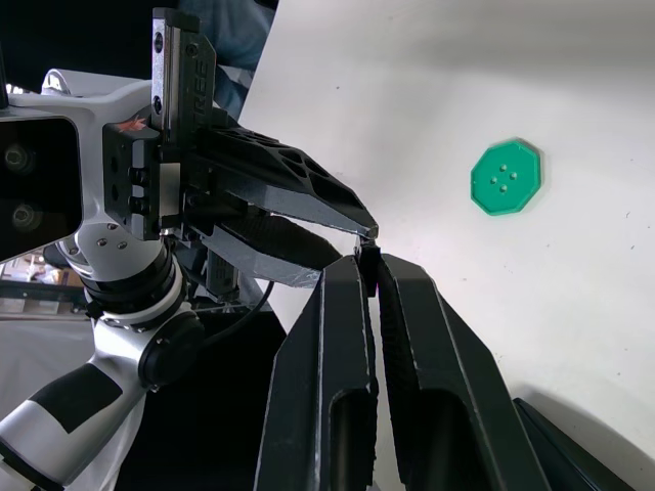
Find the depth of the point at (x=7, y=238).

12.3 centimetres

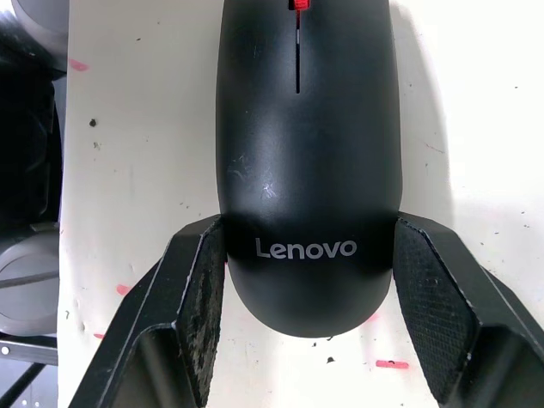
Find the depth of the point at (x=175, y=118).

12.9 centimetres

